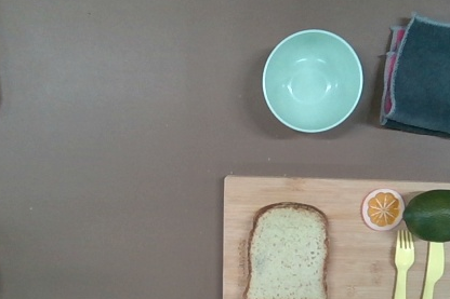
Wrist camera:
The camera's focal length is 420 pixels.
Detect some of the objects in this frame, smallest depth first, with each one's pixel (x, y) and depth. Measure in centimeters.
mint green bowl: [313, 79], 54.1 cm
orange slice: [382, 209], 56.3 cm

